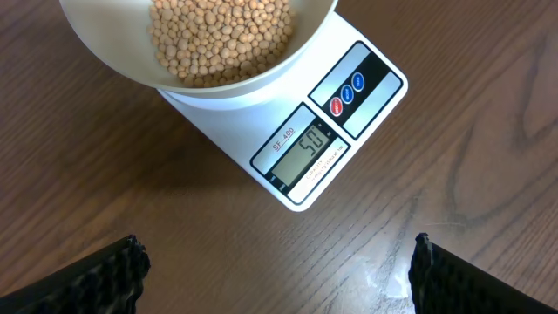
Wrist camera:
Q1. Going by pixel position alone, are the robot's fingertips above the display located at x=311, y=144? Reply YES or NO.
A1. NO.

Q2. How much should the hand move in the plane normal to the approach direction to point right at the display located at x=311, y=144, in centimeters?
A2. Right: 2.5 centimeters, then down: 2.3 centimeters.

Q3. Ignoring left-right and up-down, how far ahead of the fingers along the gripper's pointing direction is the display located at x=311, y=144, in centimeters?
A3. 14.8 centimeters.

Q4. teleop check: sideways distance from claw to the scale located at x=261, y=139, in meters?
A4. Left: 0.016 meters.

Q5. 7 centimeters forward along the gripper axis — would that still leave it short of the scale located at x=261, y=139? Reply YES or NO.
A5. YES.

